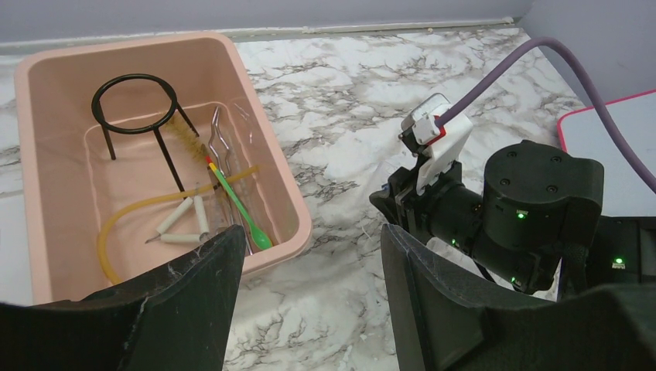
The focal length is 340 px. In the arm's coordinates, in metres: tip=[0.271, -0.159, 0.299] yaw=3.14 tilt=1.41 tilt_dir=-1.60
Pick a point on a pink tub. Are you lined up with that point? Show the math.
Pink tub: pixel (283, 209)
Where the gripper would land if it went straight down: (277, 329)
Gap right in the image: about -0.008 m
Gap up in the image: about 0.102 m
Image right, in the arm's axes = (cos(yaw), sin(yaw)) = (cos(3.14), sin(3.14)) = (-1.000, 0.002)
Image up, in the arm's axes = (-sin(yaw), cos(yaw)) = (-0.002, -1.000)
Move = gap right * image right + gap up * image up = -0.008 * (-1.000, 0.002) + 0.102 * (-0.002, -1.000) = (0.008, -0.102) m
New position = tip + move = (0.271, -0.159) + (0.008, -0.102) = (0.279, -0.261) m
Distance to move = sqrt(0.008^2 + (-0.102)^2) = 0.102 m
Lined up (within 0.02 m)? 0.102 >= 0.02, so no
